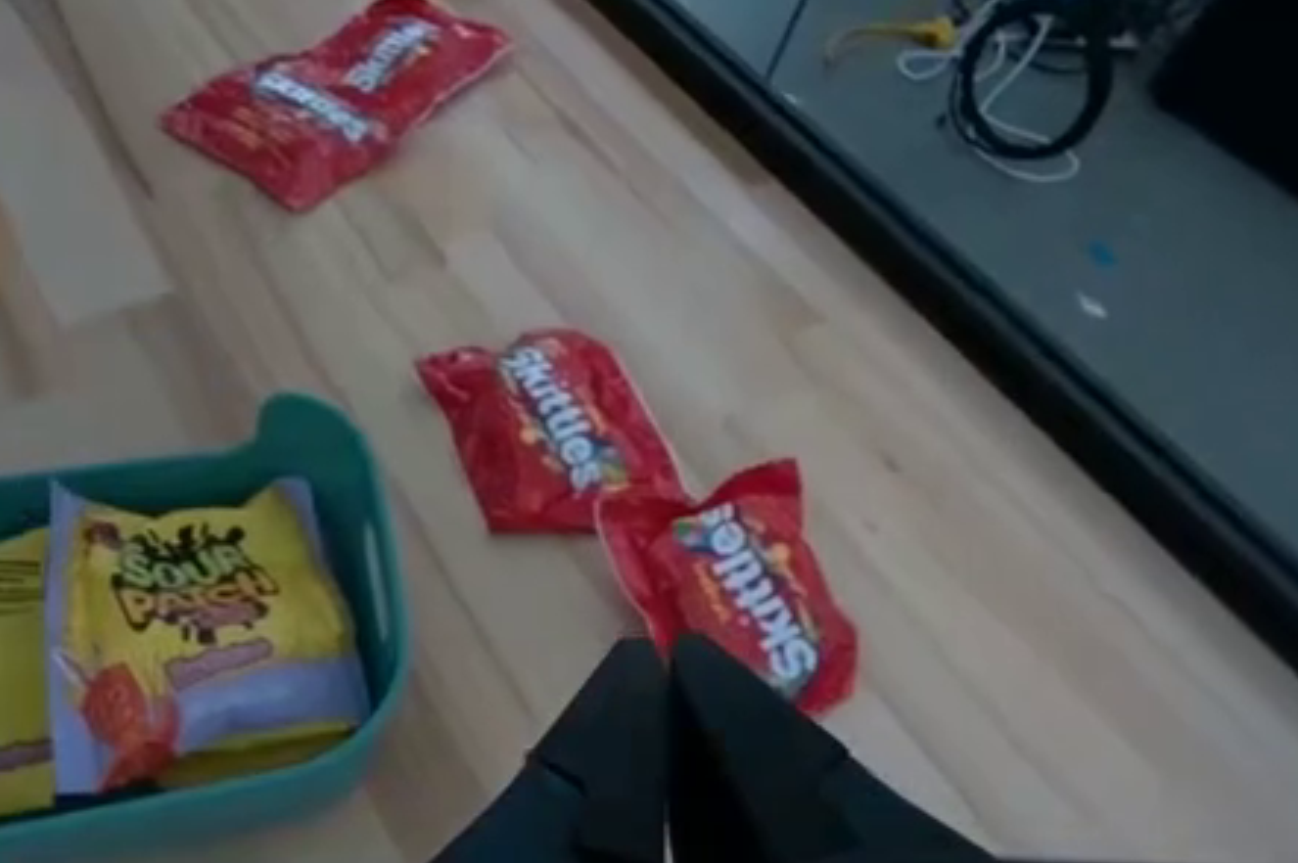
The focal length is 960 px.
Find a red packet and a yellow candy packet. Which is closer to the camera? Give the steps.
Red packet: at (298, 118), depth ≈ 39.0 cm
Yellow candy packet: at (201, 626), depth ≈ 22.9 cm
Compare the depths: 22.9 < 39.0
Closer: yellow candy packet
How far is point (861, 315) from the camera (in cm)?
37.7
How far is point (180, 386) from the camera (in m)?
0.320
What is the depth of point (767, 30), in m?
2.037
